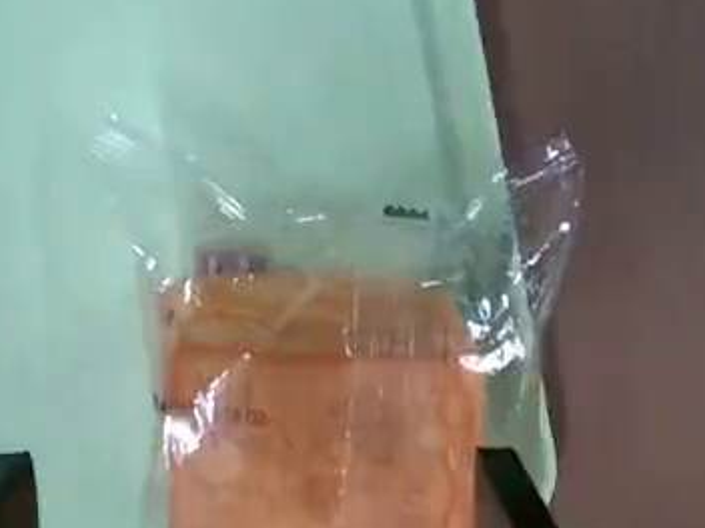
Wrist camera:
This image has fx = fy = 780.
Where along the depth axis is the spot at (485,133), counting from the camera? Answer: 199 mm
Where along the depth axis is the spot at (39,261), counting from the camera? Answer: 205 mm
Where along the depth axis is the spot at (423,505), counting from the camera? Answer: 187 mm
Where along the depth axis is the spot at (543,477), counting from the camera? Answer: 227 mm
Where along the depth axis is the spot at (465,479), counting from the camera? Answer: 186 mm
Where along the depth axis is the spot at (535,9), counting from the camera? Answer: 195 mm
